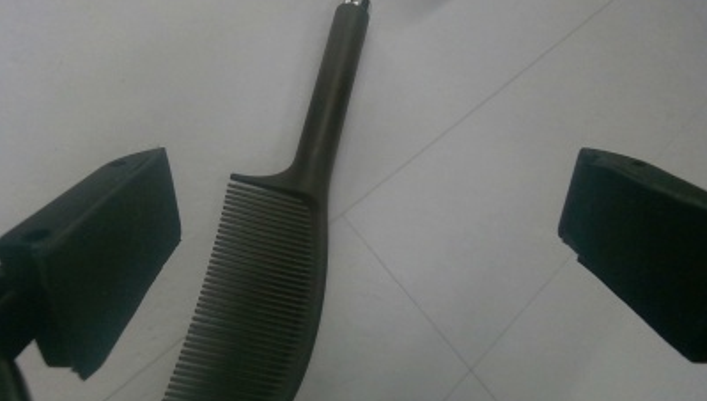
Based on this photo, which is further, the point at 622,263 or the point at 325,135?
the point at 325,135

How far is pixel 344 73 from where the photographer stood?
0.20 m

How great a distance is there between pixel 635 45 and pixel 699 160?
0.279 ft

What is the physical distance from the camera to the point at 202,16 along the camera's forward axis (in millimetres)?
201

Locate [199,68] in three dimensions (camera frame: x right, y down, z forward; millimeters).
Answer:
(-78, -67, 193)

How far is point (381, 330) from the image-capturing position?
17.4cm

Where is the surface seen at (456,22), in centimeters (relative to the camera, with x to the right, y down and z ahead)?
(6.3, -10.9, 23.5)

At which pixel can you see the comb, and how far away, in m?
(275,277), 0.168 m

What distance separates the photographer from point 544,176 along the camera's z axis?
8.47 inches

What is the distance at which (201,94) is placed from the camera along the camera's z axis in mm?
189

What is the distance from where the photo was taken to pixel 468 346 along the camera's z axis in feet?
0.59

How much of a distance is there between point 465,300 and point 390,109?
0.346 feet

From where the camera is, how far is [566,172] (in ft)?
0.72

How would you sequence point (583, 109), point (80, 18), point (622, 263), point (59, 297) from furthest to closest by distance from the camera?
point (583, 109), point (80, 18), point (622, 263), point (59, 297)

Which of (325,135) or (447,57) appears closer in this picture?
(325,135)

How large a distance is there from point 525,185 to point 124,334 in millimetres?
205

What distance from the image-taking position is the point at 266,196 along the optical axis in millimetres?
175

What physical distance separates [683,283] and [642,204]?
1.5 centimetres
